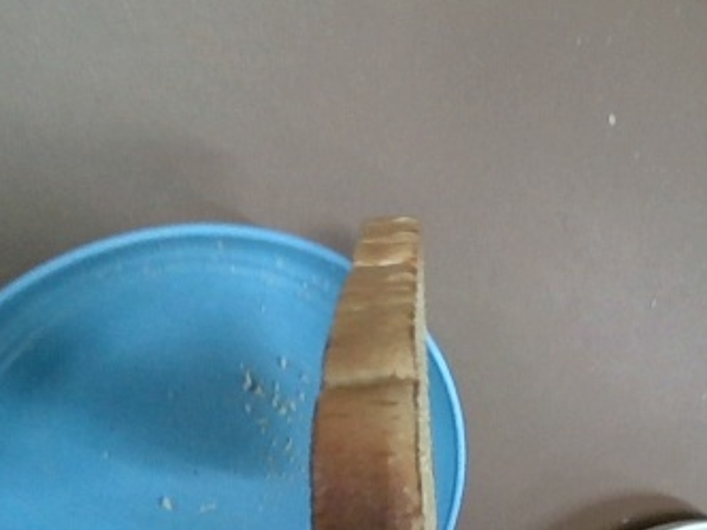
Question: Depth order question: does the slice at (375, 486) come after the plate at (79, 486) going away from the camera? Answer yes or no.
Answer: No

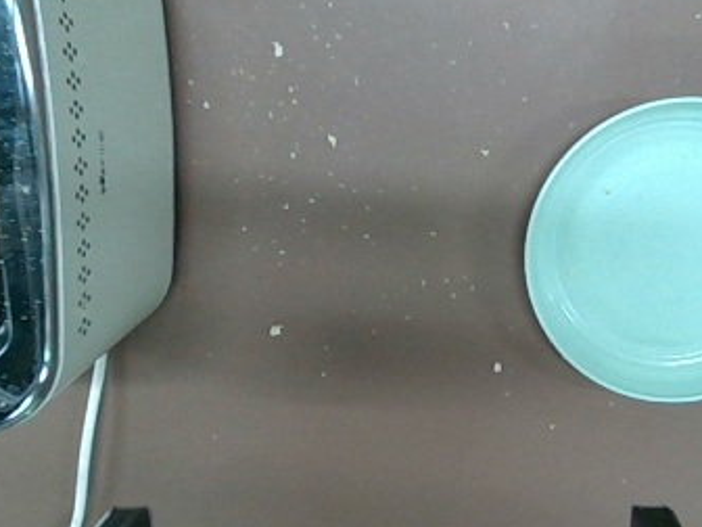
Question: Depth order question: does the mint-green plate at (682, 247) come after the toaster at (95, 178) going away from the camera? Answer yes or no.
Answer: Yes

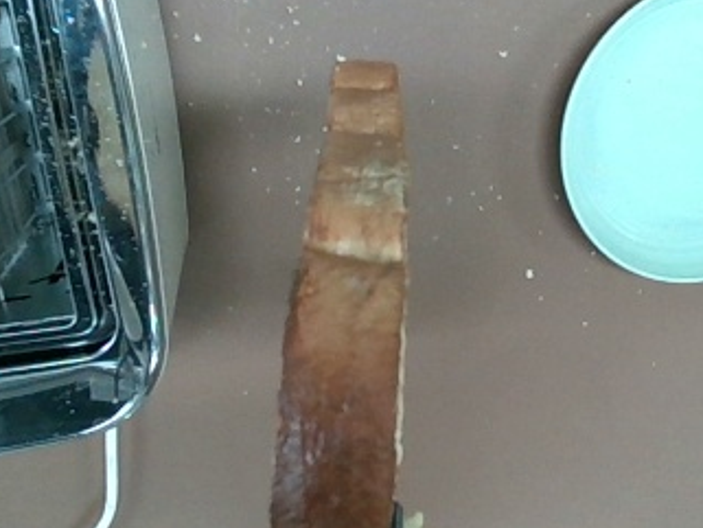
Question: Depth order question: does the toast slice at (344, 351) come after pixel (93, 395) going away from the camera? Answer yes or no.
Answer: No

